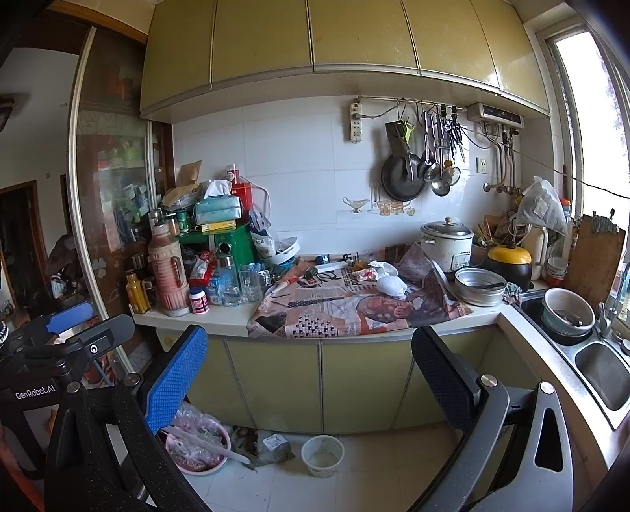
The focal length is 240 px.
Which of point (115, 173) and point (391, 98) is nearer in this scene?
point (115, 173)

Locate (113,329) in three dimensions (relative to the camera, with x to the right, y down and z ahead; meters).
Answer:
(-0.111, 0.039, 0.100)

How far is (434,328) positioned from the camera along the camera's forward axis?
0.649 meters

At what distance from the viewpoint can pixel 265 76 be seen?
665 millimetres

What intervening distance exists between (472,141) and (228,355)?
1.441 m

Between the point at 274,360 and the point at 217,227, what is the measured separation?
560 mm

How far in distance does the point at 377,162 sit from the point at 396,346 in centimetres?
78.7

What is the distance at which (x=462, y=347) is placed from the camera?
2.249ft

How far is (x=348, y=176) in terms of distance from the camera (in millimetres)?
1044

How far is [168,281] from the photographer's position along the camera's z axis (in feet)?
2.309

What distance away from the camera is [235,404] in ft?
2.906

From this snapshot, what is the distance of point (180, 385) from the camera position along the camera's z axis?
3.35 inches

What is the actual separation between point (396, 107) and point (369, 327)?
3.083 ft

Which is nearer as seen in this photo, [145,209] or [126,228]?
[126,228]

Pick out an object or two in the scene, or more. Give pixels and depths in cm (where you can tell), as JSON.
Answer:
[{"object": "newspaper", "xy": [327, 315], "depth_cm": 73.7}, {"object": "grey bag", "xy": [270, 443], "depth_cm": 87.0}, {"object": "small white bucket", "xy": [323, 455], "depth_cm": 82.9}, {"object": "white foam net", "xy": [391, 286]}, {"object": "double sink", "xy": [599, 370]}, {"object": "rice cooker", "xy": [447, 242], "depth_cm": 82.1}]

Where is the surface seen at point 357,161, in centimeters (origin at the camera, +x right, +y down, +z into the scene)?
(22.4, -44.7, 101.6)

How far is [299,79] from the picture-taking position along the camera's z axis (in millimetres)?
708
